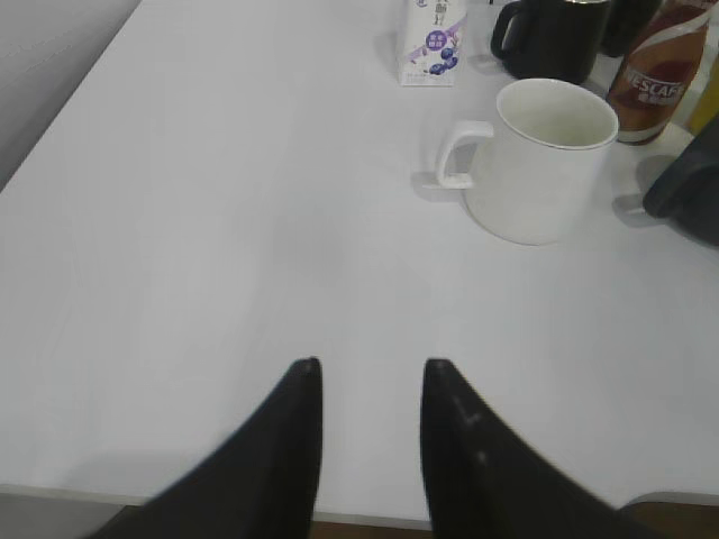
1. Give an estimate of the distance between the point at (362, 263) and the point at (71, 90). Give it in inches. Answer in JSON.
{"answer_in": 15.6}
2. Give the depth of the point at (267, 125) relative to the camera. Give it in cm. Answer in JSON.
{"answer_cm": 47.5}
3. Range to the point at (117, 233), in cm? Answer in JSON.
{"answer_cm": 38.0}
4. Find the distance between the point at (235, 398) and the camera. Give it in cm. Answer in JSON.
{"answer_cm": 30.5}
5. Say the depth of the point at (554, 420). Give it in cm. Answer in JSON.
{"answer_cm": 30.9}
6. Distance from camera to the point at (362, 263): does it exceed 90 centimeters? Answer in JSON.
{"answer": false}
